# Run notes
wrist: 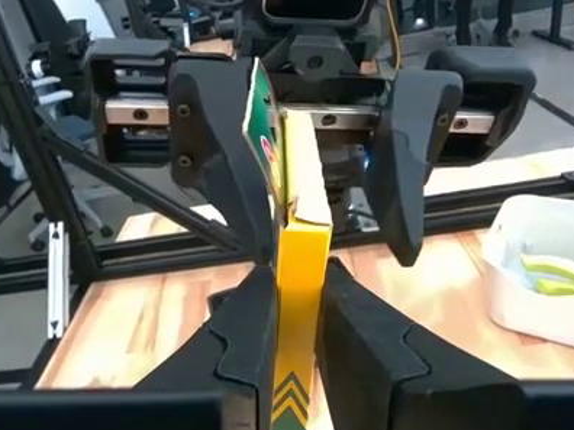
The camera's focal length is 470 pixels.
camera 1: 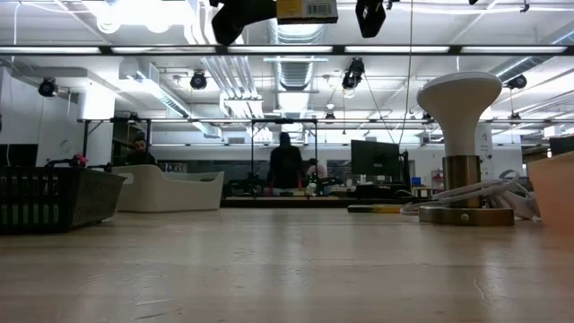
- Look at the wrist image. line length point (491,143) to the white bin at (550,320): 29.8 cm.
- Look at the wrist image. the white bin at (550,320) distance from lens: 44.8 cm.
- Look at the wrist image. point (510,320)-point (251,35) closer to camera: Point (251,35).
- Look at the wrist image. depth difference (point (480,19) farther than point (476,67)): 451.5 cm.
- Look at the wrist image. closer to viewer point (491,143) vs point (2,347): Point (491,143).
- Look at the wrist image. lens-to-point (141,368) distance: 51.6 cm.
